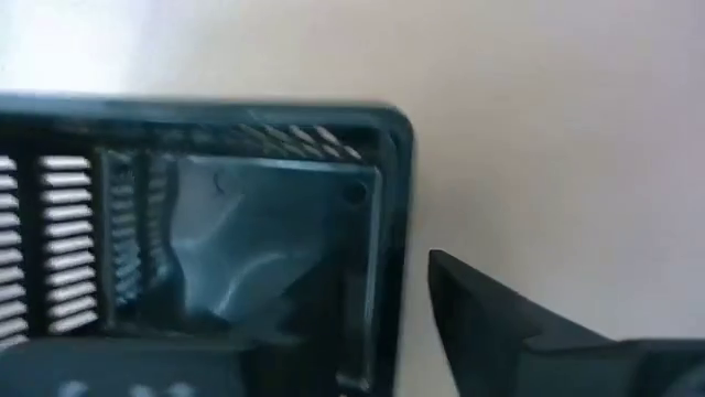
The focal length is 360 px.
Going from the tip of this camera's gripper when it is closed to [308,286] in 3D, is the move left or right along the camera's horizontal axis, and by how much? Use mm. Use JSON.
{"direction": "left", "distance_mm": 20}

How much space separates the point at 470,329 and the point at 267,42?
0.423 feet

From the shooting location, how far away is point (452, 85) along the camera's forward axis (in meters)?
0.128

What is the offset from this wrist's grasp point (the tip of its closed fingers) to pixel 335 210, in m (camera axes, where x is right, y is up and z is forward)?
(-0.017, 0.016, 0.019)

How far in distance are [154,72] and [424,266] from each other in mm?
145

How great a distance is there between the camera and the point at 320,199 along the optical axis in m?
0.129

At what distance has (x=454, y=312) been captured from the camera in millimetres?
83

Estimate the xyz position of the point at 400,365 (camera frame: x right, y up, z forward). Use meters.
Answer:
(0.018, -0.067, 0.145)

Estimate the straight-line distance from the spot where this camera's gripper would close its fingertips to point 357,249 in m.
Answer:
0.022

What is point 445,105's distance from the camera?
129 millimetres

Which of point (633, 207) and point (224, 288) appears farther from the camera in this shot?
point (224, 288)

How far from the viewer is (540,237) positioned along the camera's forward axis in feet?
0.414

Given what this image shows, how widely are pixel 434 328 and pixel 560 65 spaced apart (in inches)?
4.11

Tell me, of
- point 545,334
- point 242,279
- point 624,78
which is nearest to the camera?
point 545,334

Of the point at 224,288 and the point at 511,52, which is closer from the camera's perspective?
the point at 511,52

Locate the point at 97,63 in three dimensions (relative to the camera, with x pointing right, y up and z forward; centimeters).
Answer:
(-12.1, 6.5, 16.6)

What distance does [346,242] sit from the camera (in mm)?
130

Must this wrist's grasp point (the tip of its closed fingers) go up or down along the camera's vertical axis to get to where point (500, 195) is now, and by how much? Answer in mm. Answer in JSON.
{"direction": "up", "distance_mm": 21}

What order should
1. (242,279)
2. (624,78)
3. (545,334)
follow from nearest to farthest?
(545,334)
(624,78)
(242,279)

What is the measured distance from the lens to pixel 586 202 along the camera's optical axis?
0.397 ft

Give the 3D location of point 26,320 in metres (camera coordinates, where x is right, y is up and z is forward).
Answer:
(-0.114, -0.041, 0.123)

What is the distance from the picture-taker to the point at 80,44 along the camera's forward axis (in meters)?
0.167

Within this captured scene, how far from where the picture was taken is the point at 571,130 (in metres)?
0.120

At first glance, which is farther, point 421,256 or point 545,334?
point 421,256

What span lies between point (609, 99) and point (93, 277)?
0.199 metres

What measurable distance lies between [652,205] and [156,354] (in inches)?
5.66

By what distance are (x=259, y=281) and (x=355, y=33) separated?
102mm
